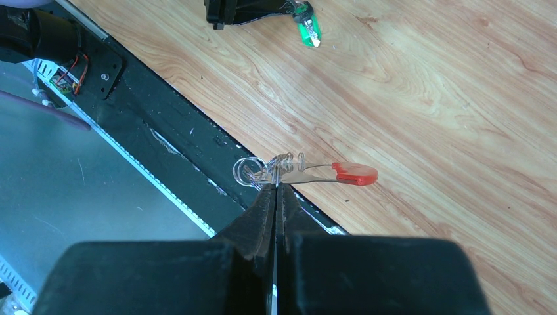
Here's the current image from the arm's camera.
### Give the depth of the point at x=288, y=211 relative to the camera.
roughly 101 mm

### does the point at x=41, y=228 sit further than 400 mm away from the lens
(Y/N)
Y

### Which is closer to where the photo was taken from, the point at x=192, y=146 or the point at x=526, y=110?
the point at x=526, y=110

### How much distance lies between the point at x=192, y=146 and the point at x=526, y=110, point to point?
roughly 378 mm

